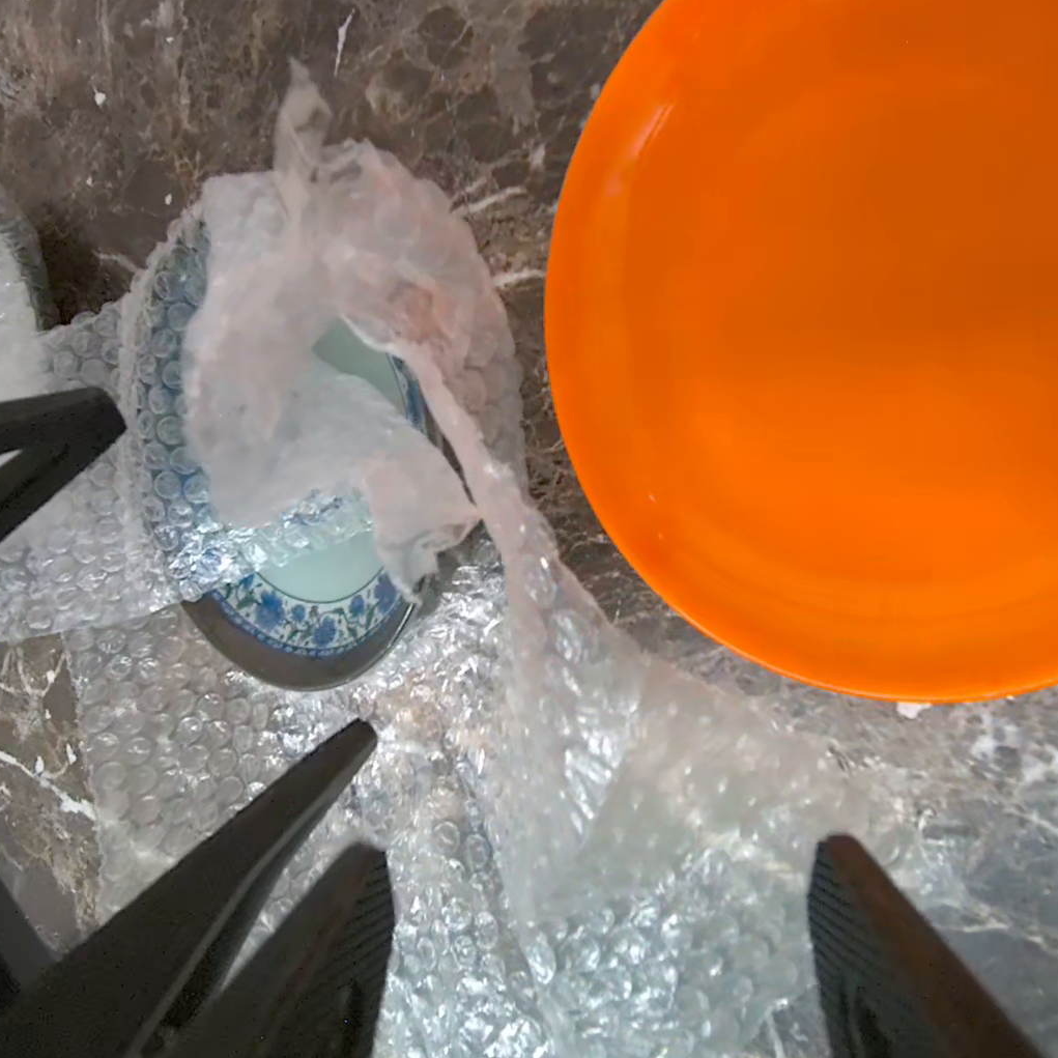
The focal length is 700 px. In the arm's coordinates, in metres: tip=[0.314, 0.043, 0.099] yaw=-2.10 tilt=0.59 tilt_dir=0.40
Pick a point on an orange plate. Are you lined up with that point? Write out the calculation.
Orange plate: pixel (974, 297)
Going straight down, the gripper lands at: (772, 655)
Gap right in the picture ≈ 0.041 m
Gap up in the picture ≈ 0.079 m
Picture right, in the arm's axes = (cos(yaw), sin(yaw)) = (cos(-2.10), sin(-2.10)) = (-0.505, -0.863)
Picture up, in the arm's axes = (-sin(yaw), cos(yaw)) = (0.863, -0.505)
Move = gap right × picture right + gap up × picture up = 0.041 × (-0.505, -0.863) + 0.079 × (0.863, -0.505) = (0.047, -0.075) m
Target = tip + move = (0.314, 0.043) + (0.047, -0.075) = (0.361, -0.032) m
Length of the move = √(0.047² + (-0.075)²) = 0.089 m
Lined up (within 0.02 m)? 0.089 ≥ 0.02, so no
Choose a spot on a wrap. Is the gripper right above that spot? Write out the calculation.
Wrap: pixel (575, 941)
Going straight down, the gripper lands at: (772, 655)
Gap right in the picture ≈ -0.059 m
Gap up in the picture ≈ -0.098 m
Picture right, in the arm's axes = (cos(yaw), sin(yaw)) = (cos(-2.10), sin(-2.10)) = (-0.505, -0.863)
Picture up, in the arm's axes = (-sin(yaw), cos(yaw)) = (0.863, -0.505)
Move = gap right × picture right + gap up × picture up = -0.059 × (-0.505, -0.863) + (-0.098) × (0.863, -0.505) = (-0.055, 0.100) m
Target = tip + move = (0.314, 0.043) + (-0.055, 0.100) = (0.259, 0.143) m
Length of the move = √((-0.055)² + 0.100²) = 0.114 m
Lined up (within 0.02 m)? 0.114 ≥ 0.02, so no
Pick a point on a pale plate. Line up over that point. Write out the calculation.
Pale plate: pixel (318, 562)
Going straight down, the gripper lands at: (772, 655)
Gap right in the picture ≈ -0.159 m
Gap up in the picture ≈ 0.005 m
Picture right, in the arm's axes = (cos(yaw), sin(yaw)) = (cos(-2.10), sin(-2.10)) = (-0.505, -0.863)
Picture up, in the arm's axes = (-sin(yaw), cos(yaw)) = (0.863, -0.505)
Move = gap right × picture right + gap up × picture up = -0.159 × (-0.505, -0.863) + 0.005 × (0.863, -0.505) = (0.085, 0.135) m
Target = tip + move = (0.314, 0.043) + (0.085, 0.135) = (0.399, 0.178) m
Length of the move = √(0.085² + 0.135²) = 0.160 m
Lined up already (within 0.02 m)? 0.160 ≥ 0.02, so no
